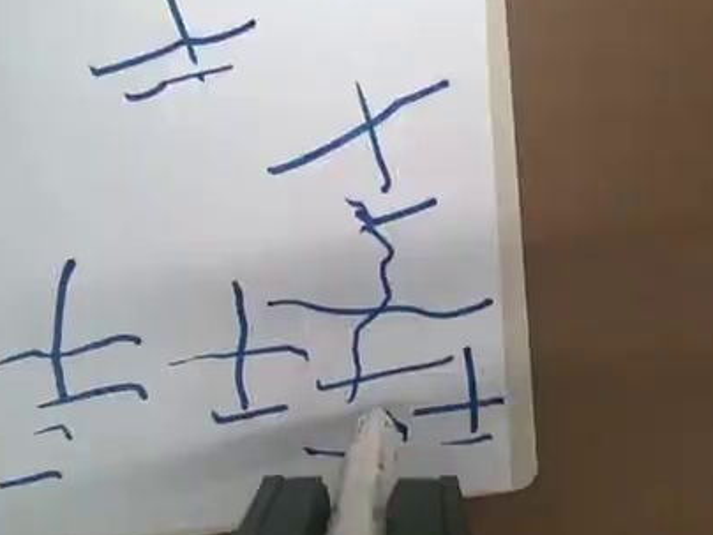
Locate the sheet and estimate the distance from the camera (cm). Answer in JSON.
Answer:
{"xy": [170, 131], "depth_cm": 24.2}

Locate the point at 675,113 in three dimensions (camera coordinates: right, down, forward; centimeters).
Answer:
(11.8, -5.7, 24.7)

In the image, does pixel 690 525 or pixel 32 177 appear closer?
pixel 32 177

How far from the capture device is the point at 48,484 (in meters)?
0.26

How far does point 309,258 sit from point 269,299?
21 mm

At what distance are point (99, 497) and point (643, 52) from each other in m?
0.26

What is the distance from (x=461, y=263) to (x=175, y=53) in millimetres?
123

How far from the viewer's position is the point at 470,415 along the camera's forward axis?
0.26m

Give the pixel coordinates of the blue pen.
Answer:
(364, 468)

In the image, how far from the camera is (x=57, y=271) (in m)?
0.25

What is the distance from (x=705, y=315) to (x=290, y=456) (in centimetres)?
17.2

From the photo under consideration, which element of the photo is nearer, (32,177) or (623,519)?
(32,177)

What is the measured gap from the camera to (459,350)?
0.846 feet

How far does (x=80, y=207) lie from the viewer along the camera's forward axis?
0.24 metres

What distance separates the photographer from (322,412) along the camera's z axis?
0.854 feet

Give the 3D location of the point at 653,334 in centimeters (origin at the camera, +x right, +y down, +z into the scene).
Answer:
(11.7, 2.6, 26.0)

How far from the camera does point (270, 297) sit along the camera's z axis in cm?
25.2

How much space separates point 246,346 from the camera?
255mm
